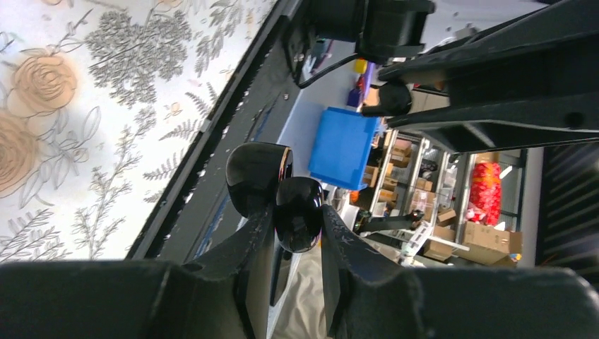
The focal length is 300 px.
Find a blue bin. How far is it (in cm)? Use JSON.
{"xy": [346, 130], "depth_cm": 60.4}
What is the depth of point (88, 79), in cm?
16.5
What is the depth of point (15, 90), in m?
0.136
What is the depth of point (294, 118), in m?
0.478
